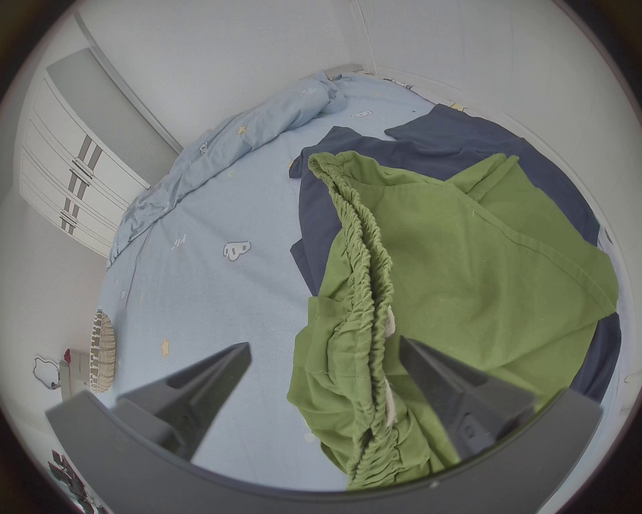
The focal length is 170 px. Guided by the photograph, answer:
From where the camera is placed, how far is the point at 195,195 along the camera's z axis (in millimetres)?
437

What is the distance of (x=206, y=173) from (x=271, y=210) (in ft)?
1.184

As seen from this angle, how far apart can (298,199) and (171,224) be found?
44.4 cm

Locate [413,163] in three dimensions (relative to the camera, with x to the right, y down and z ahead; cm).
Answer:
(13.7, -13.8, 21.7)

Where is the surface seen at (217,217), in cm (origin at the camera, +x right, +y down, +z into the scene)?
(-21.4, -8.3, 32.5)

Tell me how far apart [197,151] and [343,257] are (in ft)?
2.192

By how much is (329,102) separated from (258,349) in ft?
1.836

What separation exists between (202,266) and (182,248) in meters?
0.122

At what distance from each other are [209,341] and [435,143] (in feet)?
1.512

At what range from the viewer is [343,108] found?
381 millimetres

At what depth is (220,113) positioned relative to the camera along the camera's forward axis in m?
0.983

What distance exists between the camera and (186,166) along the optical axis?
462 mm

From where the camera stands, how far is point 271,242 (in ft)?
0.794

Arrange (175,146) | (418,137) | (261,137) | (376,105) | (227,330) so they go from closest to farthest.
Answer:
(227,330), (418,137), (376,105), (261,137), (175,146)

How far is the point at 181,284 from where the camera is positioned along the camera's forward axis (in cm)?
27.7

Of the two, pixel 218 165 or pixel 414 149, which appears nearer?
pixel 414 149

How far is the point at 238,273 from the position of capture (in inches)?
9.34

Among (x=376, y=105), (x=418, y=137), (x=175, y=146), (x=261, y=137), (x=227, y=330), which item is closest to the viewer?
(x=227, y=330)

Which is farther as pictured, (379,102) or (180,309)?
(379,102)

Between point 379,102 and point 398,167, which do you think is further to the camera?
point 379,102

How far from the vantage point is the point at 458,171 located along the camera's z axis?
0.190 meters

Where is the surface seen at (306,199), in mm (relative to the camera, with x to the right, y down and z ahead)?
(-19, -83, 241)

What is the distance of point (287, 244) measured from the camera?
23.1cm
